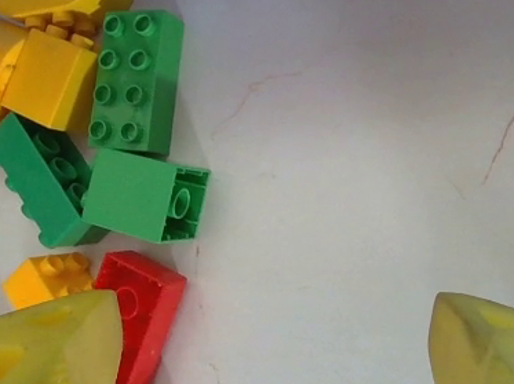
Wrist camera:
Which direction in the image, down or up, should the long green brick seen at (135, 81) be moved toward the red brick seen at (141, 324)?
down
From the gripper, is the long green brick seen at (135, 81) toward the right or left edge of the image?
left
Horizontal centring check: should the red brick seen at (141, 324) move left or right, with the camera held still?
right
